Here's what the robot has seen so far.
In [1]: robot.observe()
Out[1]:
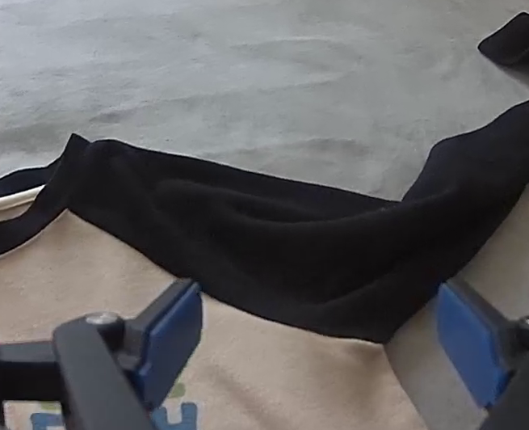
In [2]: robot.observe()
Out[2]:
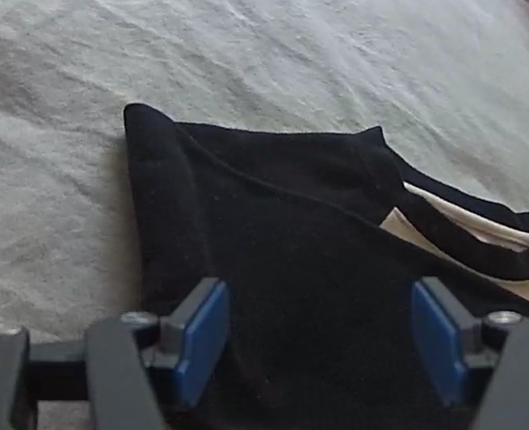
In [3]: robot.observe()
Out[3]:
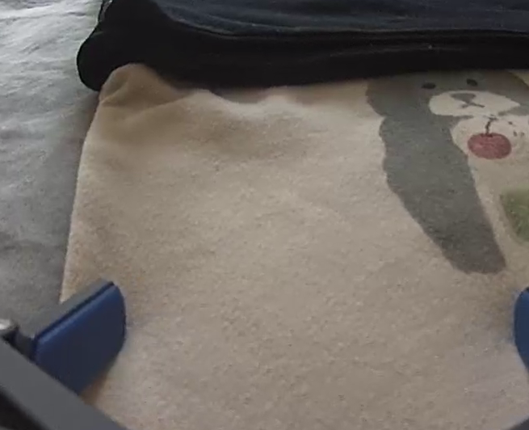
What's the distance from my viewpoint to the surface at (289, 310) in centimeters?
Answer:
15
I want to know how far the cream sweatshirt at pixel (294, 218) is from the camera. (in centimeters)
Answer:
18
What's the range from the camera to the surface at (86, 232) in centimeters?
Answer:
17
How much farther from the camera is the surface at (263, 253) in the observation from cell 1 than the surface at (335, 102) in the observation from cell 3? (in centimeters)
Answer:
9
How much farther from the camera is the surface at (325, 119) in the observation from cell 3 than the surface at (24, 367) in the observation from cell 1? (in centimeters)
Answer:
12
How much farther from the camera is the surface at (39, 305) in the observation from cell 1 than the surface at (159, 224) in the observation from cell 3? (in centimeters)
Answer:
13
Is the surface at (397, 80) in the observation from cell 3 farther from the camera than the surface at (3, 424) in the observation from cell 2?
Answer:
Yep
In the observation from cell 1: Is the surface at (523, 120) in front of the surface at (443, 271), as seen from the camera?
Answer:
Nope
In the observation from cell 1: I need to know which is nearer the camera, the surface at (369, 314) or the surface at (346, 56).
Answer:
surface at (369, 314)
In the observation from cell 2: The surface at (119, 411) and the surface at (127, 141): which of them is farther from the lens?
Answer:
surface at (127, 141)
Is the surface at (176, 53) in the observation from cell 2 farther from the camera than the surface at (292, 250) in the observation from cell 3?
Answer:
Yep
